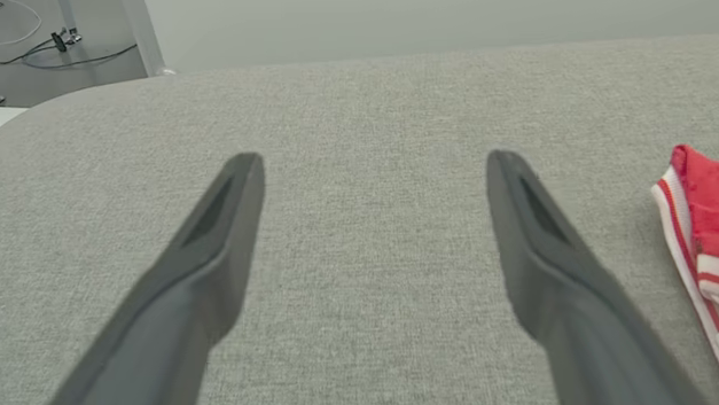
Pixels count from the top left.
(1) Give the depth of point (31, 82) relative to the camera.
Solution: 138.9 centimeters.
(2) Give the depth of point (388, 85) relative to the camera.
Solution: 40.3 centimeters.
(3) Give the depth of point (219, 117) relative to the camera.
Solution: 39.1 centimeters.
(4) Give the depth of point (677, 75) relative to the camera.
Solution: 36.9 centimeters.
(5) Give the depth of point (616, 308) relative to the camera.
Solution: 7.4 centimeters.
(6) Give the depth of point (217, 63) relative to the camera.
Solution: 73.8 centimeters.
